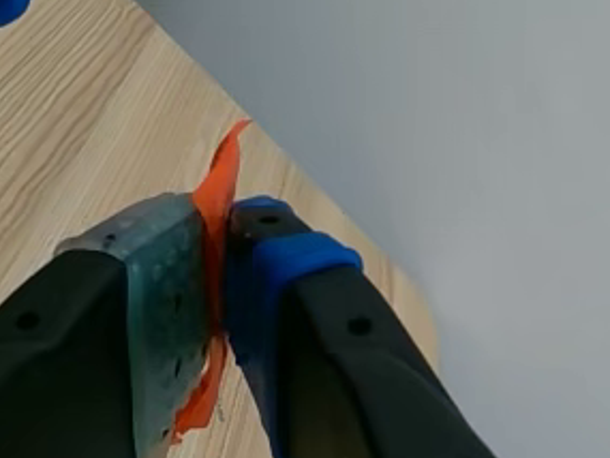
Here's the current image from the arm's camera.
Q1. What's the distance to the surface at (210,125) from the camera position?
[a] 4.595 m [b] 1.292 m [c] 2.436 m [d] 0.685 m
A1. d

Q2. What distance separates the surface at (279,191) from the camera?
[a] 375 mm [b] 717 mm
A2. b

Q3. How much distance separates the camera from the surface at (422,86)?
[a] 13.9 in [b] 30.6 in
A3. b

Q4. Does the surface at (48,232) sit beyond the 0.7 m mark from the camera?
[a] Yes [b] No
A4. b

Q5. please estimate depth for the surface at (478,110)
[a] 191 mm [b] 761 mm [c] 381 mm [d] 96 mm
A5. b

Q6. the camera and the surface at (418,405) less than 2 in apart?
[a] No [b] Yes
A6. a

